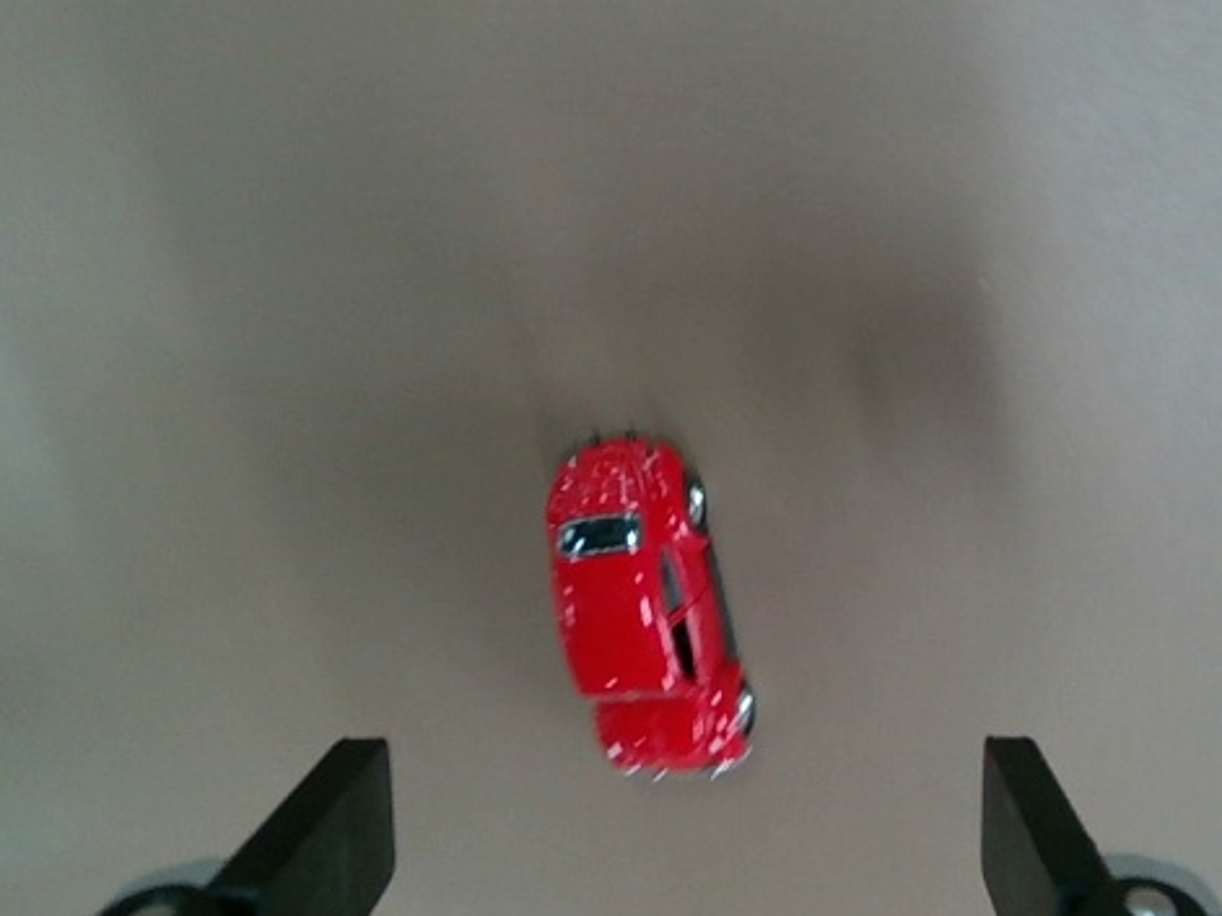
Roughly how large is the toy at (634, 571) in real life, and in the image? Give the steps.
Physical span ≈ 8.4 cm
Endpoints: (604, 441), (682, 772)
Apparent span = √((682 − 604)² + (772 − 441)²) = 340 px
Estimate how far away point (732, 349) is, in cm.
23.6
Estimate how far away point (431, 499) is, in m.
0.266
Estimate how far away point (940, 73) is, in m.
0.214
